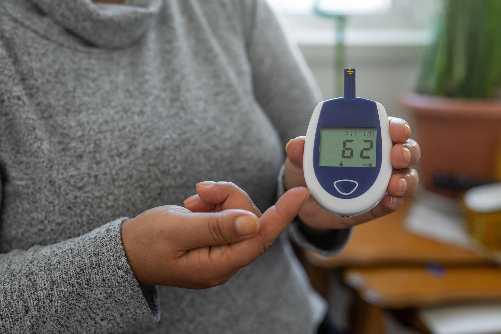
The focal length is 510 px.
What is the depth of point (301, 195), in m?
0.356
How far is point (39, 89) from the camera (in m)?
0.463
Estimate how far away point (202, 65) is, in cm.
56.3
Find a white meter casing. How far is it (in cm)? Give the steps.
Position in the image: (348, 155)
Endpoints: (345, 216), (351, 68)
Size in pixels = √((351 - 345)² + (216 - 68)²) = 148 px
Actual size ≈ 11.5 cm
Distance from the camera = focal length · actual size / size in pixels = 510 · 11.5 / 148 = 39.6 cm
